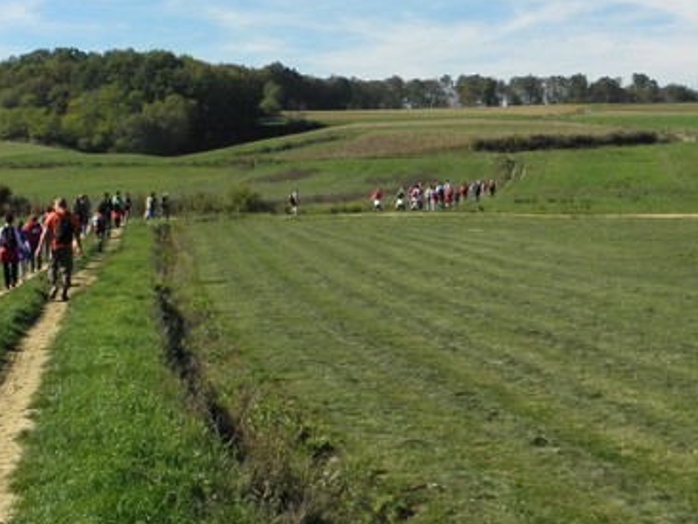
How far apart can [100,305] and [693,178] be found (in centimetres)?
4403

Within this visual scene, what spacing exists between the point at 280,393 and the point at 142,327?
14.9 ft

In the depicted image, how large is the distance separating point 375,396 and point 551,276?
1209 centimetres

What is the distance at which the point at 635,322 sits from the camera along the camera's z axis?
16.4 m

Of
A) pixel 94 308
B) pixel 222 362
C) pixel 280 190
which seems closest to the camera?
pixel 222 362

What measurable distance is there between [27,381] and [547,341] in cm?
776

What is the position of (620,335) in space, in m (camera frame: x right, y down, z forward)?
(4.70, 1.30, 15.28)

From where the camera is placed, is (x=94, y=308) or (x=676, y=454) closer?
(x=676, y=454)

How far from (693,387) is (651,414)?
1.41 metres

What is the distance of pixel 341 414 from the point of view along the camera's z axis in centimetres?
1130

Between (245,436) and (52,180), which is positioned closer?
(245,436)

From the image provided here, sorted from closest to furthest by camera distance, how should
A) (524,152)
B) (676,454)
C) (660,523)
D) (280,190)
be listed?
(660,523) < (676,454) < (280,190) < (524,152)

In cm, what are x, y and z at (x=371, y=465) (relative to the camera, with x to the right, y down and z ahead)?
(26, 203, 930)

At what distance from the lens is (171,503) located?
721 centimetres

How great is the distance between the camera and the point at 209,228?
4327 centimetres

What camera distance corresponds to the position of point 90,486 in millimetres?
7423

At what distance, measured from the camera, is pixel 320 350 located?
15.1m

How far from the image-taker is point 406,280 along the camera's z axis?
2315 centimetres

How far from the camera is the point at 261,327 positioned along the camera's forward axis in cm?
1739

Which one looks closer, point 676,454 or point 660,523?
point 660,523

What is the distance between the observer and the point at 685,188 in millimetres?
51338

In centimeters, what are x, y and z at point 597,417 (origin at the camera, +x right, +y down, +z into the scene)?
(300, 190, 1074)

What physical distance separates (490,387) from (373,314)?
6.23m
